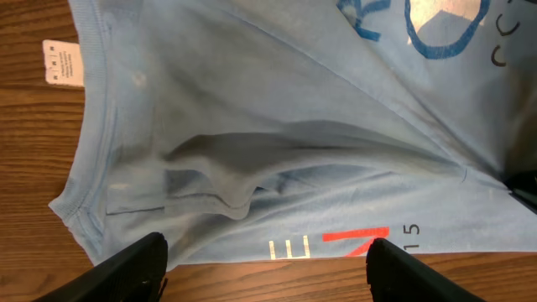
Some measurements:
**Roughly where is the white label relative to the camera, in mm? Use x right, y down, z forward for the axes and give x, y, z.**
-129, -54, 170

